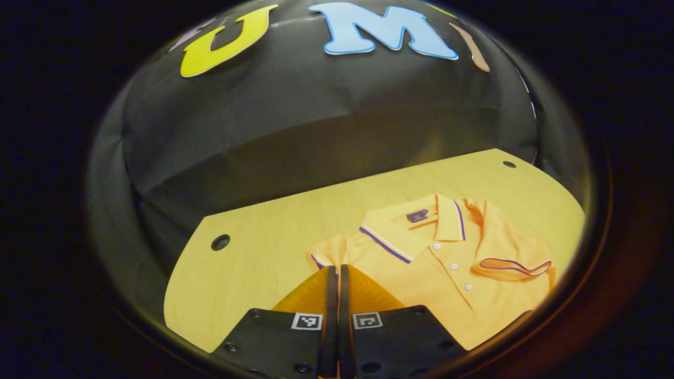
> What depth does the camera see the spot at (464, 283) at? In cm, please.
Approx. 12.8 cm
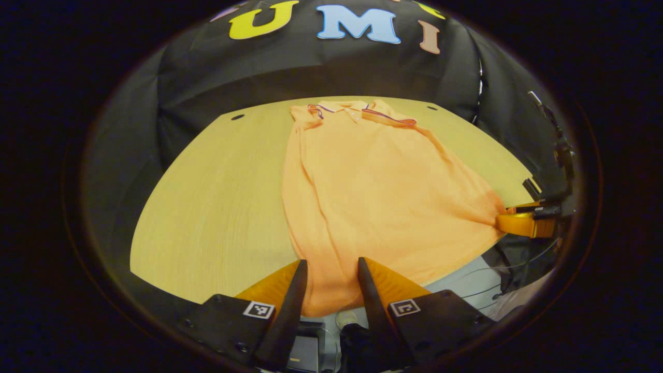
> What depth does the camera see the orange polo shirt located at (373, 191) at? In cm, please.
Approx. 22.5 cm
